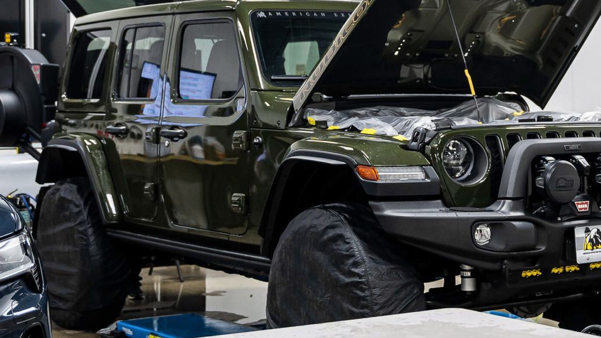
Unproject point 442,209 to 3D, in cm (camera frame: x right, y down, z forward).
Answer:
(53, 15, 359)

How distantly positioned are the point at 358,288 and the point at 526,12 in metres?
1.76

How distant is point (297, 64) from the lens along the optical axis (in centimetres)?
479

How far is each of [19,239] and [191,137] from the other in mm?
1843

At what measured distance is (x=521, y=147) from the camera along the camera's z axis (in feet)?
12.0

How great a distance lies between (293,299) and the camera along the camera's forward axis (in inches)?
153

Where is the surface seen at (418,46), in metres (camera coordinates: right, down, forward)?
(0.54, -0.57, 4.47)

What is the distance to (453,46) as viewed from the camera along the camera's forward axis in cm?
457

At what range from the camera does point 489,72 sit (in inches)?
191

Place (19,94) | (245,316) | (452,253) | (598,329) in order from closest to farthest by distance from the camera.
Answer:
(598,329) → (452,253) → (245,316) → (19,94)

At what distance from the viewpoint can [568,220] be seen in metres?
3.68

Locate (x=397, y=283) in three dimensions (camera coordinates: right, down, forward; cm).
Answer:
(36, 43, 360)

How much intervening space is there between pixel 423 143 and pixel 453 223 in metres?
0.38

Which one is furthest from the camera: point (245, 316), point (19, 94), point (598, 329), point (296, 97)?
point (19, 94)

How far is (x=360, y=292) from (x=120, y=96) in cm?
253

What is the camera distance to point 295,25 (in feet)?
15.9

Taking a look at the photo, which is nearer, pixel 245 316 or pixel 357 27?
pixel 357 27

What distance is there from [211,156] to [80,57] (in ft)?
5.78

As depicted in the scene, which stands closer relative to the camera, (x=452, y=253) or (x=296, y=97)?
(x=452, y=253)

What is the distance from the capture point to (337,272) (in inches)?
144

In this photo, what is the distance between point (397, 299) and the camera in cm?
358

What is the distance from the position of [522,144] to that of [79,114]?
315 cm

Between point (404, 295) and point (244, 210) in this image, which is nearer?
point (404, 295)
